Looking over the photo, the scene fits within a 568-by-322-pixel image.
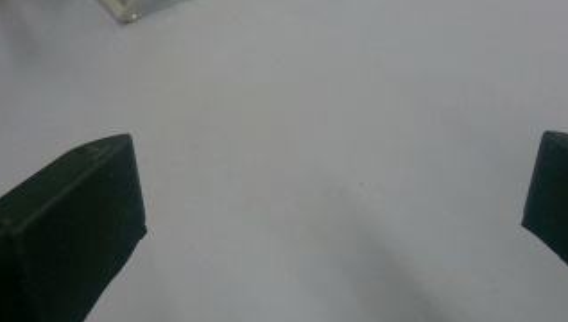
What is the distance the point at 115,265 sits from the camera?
0.261 feet

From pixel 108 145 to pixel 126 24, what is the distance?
0.294m

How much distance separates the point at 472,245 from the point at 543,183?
0.083 m

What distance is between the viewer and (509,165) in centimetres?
17.7

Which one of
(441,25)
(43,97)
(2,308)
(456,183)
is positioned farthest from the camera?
(43,97)

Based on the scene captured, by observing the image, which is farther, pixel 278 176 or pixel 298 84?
pixel 298 84

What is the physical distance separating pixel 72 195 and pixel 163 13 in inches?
11.96

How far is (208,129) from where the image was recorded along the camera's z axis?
0.236 m

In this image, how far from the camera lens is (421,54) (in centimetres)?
23.6

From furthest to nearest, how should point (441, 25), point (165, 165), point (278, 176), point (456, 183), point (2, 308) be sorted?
point (441, 25) → point (165, 165) → point (278, 176) → point (456, 183) → point (2, 308)

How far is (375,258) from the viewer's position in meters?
0.165

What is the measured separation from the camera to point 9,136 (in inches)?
10.81

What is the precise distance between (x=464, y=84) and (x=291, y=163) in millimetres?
108

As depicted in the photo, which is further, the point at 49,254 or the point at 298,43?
the point at 298,43

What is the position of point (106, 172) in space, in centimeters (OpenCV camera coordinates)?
(-3.4, 0.2, 7.8)

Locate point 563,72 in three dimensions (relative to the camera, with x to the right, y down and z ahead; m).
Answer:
(0.154, -0.049, 0.204)

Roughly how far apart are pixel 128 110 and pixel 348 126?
14.9cm

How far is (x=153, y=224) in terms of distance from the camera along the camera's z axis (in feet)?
0.666

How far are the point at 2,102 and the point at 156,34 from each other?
0.408 ft

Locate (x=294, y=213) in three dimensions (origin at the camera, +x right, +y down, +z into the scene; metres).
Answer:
(0.005, 0.025, 0.188)

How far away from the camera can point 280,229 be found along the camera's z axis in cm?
18.4

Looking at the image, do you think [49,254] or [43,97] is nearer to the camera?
[49,254]

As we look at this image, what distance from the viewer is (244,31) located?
29.2 cm
